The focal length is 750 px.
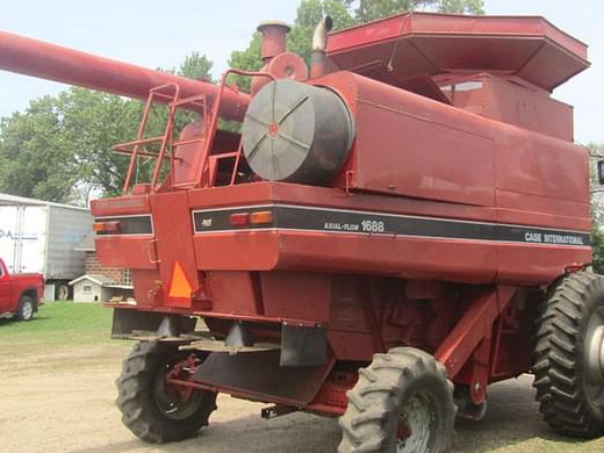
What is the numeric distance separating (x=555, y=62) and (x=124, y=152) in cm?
440

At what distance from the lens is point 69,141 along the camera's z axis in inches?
1954

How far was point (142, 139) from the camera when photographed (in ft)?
19.9

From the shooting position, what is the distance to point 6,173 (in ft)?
213

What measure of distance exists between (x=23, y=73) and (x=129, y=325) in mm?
2195

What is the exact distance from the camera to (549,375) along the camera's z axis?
669 cm

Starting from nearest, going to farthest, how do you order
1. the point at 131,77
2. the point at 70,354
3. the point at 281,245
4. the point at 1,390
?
the point at 281,245, the point at 131,77, the point at 1,390, the point at 70,354

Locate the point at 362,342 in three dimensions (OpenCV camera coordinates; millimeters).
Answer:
(480, 908, 5878)

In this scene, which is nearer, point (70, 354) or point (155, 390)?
point (155, 390)

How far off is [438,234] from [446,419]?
4.51ft

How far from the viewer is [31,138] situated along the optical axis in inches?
2595

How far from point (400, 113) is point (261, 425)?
3795mm

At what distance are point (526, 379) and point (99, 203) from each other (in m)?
7.29

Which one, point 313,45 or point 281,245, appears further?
point 313,45

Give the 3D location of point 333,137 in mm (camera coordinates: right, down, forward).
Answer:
(213, -591, 4957)

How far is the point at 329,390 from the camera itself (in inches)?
225

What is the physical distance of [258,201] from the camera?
4749 millimetres

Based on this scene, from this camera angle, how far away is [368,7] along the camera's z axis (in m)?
42.8

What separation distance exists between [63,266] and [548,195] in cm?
2272

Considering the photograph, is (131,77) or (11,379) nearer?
(131,77)

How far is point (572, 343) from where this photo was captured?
21.9ft

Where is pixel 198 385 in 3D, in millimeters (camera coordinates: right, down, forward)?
(-840, 1282, 6059)

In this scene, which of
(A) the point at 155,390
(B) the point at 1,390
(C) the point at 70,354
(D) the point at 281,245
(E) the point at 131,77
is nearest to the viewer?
(D) the point at 281,245
